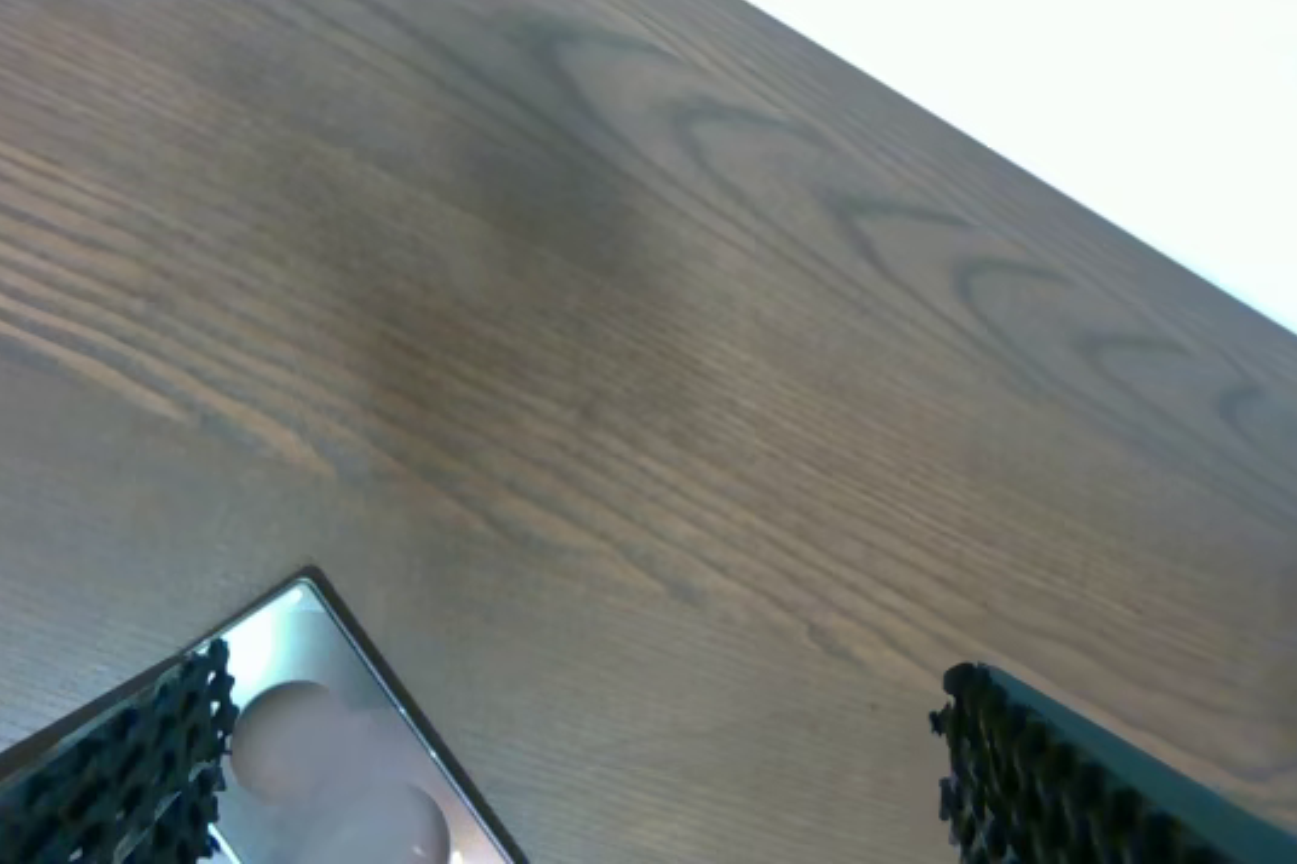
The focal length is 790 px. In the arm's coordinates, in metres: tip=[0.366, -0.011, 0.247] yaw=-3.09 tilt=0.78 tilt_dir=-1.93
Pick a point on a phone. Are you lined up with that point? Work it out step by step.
Phone: at (349, 790)
Going straight down, the gripper lands at: (376, 649)
Error right in the image ≈ -0.007 m
Error up in the image ≈ -0.054 m
Image right, in the arm's axes = (cos(yaw), sin(yaw)) = (cos(-3.09), sin(-3.09)) = (-0.999, -0.052)
Image up, in the arm's axes = (-sin(yaw), cos(yaw)) = (0.052, -0.999)
Move = error right × image right + error up × image up = -0.007 × (-0.999, -0.052) + (-0.054) × (0.052, -0.999) = (0.004, 0.054) m
New position = tip + move = (0.366, -0.011) + (0.004, 0.054) = (0.370, 0.043) m
Length of the move = √(0.004² + 0.054²) = 0.054 m
Lined up (within 0.02 m)? 0.054 ≥ 0.02, so no
